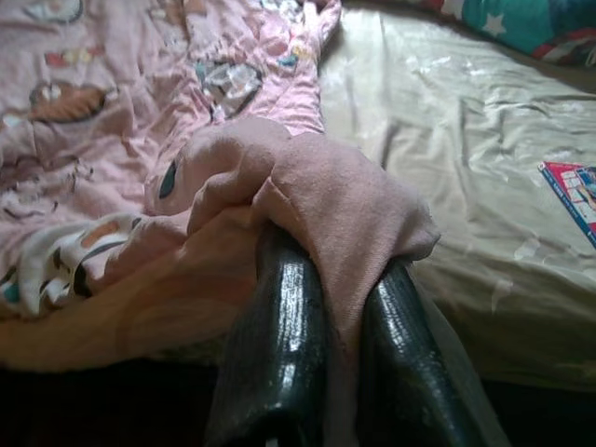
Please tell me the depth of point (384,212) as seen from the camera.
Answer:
72 millimeters.
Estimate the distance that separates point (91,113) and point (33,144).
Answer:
107 millimeters.
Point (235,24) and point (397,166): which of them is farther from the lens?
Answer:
Point (235,24).
